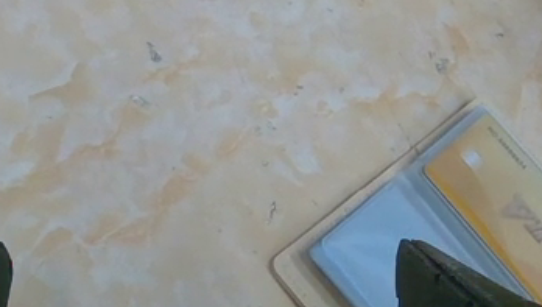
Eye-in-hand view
From the camera's viewpoint, the farther of the spot at (346, 8) and the spot at (218, 100) is the spot at (346, 8).
The camera sees the spot at (373, 95) at a depth of 32.3 centimeters.
The actual distance between the spot at (218, 100) and the spot at (73, 189) is close to 7.6 centimeters.
The picture puts the spot at (73, 189) at a depth of 23.4 centimeters.
The camera is separated from the spot at (145, 49) by 27.8 centimeters.
The distance of the spot at (373, 95) from the spot at (315, 268) is about 10.0 centimeters.
